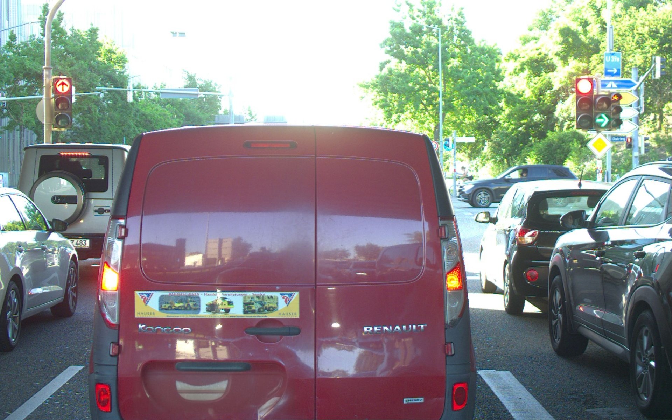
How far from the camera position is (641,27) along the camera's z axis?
2752 inches

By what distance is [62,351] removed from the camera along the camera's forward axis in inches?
413

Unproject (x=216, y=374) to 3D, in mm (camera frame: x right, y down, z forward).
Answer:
(-495, 712, 5081)

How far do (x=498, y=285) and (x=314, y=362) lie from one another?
10.5 m

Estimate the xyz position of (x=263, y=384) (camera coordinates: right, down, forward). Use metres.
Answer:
(-0.30, 0.75, 5.09)

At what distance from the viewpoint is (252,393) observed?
511 centimetres

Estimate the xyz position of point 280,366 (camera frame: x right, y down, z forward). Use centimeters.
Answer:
(-22, 68, 508)

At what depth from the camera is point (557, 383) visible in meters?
9.21

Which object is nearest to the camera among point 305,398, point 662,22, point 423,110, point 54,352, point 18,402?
point 305,398

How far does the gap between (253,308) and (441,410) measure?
2.99ft

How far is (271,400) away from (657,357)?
3489mm

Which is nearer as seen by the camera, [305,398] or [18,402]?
[305,398]

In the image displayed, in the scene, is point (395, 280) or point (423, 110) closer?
point (395, 280)

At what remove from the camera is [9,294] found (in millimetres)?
9947

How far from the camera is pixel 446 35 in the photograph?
242ft

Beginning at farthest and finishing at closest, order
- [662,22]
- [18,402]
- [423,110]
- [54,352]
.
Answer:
[423,110] > [662,22] > [54,352] > [18,402]

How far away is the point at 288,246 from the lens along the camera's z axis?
16.7 ft

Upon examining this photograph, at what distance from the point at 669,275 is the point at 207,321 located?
11.3 ft

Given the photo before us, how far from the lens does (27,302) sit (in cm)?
1048

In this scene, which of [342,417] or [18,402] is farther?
[18,402]

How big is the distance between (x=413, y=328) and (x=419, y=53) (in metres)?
71.7

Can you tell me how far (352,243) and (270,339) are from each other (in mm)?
535

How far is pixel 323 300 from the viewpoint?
507cm
